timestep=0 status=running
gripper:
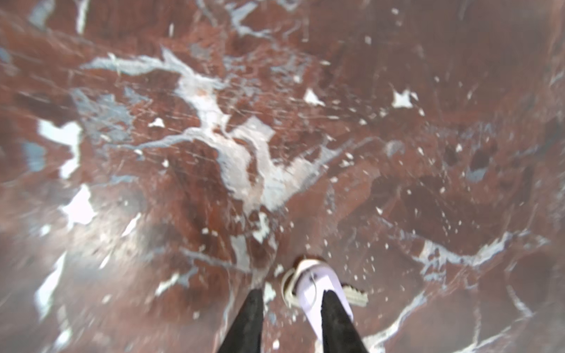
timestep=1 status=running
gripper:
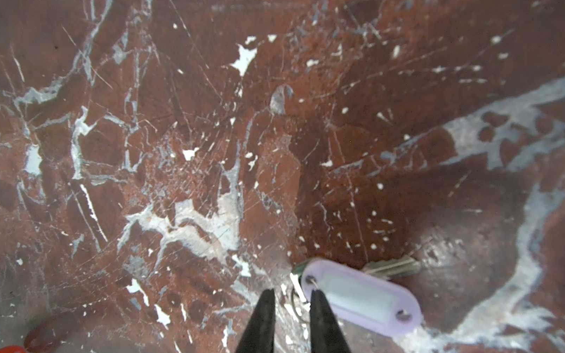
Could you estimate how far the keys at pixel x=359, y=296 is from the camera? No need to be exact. The keys at pixel x=359, y=296 sits 0.10 metres from the camera.
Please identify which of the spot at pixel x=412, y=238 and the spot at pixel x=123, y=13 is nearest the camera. Of the two, the spot at pixel x=412, y=238 and the spot at pixel x=123, y=13, the one nearest the camera is the spot at pixel x=412, y=238.
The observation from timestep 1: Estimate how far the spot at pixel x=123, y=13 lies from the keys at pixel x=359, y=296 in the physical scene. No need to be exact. A string stretched from the keys at pixel x=359, y=296 to the spot at pixel x=123, y=13 would measure 0.16 metres.
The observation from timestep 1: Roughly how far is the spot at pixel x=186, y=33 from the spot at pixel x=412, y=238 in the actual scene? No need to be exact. The actual distance between the spot at pixel x=186, y=33 and the spot at pixel x=412, y=238 is close to 0.13 metres.
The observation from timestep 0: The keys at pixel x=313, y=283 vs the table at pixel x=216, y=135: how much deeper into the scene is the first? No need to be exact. The distance from the camera to the keys at pixel x=313, y=283 exceeds that to the table at pixel x=216, y=135 by 0.03 metres.
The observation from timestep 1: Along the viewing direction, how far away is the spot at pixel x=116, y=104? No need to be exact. The z-distance from the camera to the spot at pixel x=116, y=104 is 0.13 metres.
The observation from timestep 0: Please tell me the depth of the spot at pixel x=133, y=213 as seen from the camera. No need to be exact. The camera sees the spot at pixel x=133, y=213 at a depth of 0.09 metres.
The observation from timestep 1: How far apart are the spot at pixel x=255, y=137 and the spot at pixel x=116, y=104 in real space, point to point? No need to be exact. The distance from the spot at pixel x=255, y=137 to the spot at pixel x=116, y=104 is 0.08 metres.
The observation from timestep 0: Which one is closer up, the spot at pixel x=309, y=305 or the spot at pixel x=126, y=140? For the spot at pixel x=309, y=305 versus the spot at pixel x=126, y=140, closer to the camera is the spot at pixel x=126, y=140.
